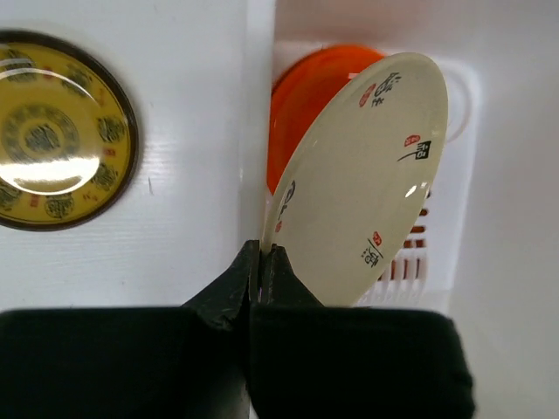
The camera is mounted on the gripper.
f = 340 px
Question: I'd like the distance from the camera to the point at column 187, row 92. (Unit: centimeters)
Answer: 29.3 cm

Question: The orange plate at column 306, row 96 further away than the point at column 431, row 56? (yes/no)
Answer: no

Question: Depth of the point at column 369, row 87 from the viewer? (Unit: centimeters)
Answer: 15.1 cm

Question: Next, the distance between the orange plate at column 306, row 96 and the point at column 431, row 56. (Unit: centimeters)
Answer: 13.8 cm

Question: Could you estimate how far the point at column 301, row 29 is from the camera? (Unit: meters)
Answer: 0.263 m

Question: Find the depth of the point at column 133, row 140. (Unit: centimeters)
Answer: 28.0 cm

